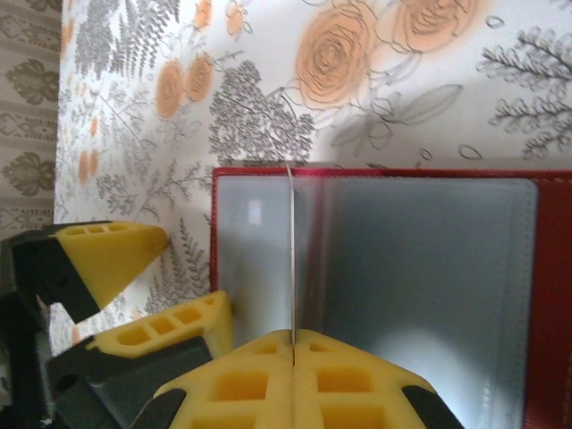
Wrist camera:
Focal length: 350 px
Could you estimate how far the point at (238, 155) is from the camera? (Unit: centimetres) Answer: 18.4 cm
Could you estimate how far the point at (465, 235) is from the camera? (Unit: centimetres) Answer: 9.6 cm
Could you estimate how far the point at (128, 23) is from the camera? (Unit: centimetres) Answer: 30.3 cm
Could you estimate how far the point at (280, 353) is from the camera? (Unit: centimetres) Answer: 7.7 cm
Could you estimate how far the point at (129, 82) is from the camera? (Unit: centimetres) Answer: 29.8 cm
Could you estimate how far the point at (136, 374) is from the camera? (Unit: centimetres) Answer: 11.3 cm
